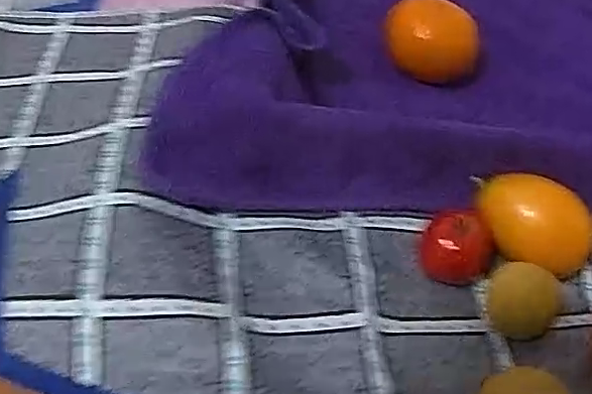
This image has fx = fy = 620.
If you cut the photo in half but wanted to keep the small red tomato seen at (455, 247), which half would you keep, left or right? right
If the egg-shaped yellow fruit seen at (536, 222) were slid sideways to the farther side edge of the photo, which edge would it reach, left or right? left
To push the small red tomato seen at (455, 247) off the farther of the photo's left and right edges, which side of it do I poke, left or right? right
